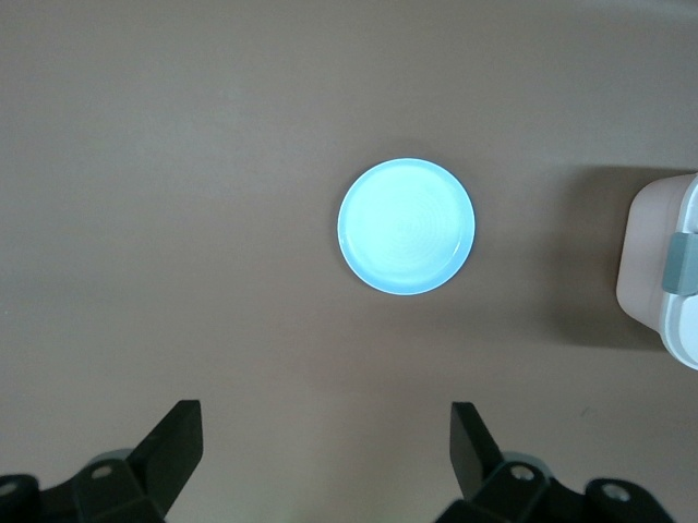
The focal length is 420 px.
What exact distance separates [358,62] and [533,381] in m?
0.519

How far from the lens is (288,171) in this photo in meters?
0.586

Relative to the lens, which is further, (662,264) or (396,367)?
(396,367)

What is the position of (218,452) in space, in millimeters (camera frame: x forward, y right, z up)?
(660, -210, -293)

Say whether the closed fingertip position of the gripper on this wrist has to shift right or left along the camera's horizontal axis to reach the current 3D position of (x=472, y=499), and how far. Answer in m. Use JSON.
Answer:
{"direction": "right", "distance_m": 0.036}

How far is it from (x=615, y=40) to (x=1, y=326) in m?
0.958

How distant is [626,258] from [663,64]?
25.7 centimetres

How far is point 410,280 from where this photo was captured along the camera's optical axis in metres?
0.599

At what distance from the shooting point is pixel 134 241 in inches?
23.93

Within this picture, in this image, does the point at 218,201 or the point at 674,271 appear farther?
the point at 218,201

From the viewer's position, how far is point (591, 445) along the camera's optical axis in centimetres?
64.0

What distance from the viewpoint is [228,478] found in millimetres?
667

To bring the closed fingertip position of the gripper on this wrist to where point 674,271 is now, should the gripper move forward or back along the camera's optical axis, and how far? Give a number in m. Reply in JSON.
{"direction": "forward", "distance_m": 0.278}

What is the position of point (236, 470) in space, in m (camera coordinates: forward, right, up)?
(0.664, -0.184, -0.323)

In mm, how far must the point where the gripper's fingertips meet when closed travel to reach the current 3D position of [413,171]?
461

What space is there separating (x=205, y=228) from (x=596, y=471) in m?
0.695

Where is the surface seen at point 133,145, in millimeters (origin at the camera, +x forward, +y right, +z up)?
(585, -305, 168)

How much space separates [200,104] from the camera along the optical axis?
1.882 ft

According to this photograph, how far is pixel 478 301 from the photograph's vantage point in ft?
1.996

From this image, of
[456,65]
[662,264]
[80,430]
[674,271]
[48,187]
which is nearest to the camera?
[674,271]

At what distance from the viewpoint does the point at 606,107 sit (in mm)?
559

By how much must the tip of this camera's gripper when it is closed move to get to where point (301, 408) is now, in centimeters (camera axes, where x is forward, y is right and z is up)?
(47.9, -6.7, -15.4)

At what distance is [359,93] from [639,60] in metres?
0.369

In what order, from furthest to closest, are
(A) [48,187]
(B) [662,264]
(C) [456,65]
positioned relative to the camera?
(A) [48,187]
(C) [456,65]
(B) [662,264]

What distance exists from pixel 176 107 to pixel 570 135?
0.538 meters

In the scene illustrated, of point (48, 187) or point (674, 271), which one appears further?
point (48, 187)

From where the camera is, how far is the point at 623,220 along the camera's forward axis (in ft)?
1.912
